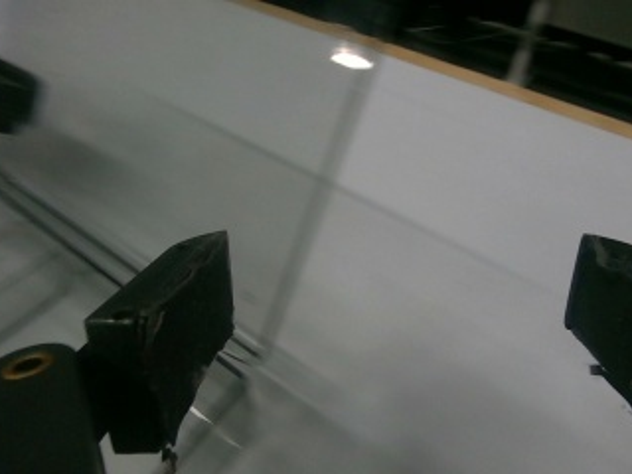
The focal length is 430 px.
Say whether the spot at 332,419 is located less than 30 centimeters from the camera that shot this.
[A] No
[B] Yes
B
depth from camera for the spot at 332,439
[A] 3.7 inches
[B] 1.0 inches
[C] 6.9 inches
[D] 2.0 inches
C
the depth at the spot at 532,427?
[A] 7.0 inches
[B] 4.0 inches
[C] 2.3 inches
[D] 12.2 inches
A
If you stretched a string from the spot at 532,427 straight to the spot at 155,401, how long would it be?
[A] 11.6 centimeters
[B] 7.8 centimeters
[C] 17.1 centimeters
C
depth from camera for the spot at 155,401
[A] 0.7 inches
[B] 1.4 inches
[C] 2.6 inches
C
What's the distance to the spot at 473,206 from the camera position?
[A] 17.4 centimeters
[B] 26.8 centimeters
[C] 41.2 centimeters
B
